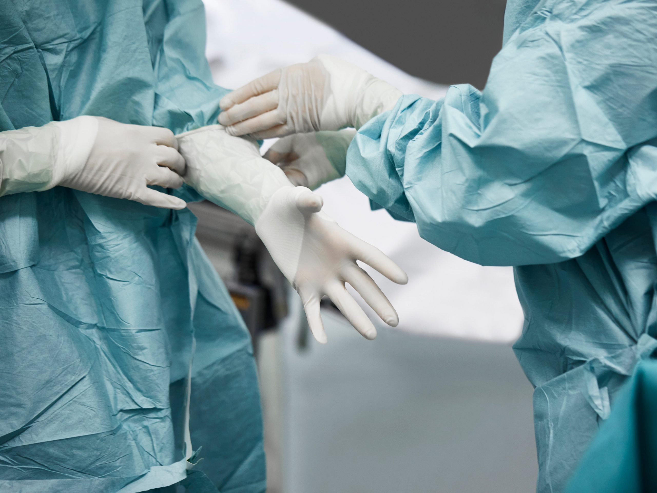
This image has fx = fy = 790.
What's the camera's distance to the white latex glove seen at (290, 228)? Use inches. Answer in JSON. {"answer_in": 29.7}
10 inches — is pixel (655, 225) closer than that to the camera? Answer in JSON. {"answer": false}
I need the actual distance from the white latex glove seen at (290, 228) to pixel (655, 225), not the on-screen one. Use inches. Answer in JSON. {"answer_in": 12.7}
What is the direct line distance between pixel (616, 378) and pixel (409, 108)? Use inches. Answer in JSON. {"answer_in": 11.8}
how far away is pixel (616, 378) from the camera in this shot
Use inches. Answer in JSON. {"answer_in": 25.7}
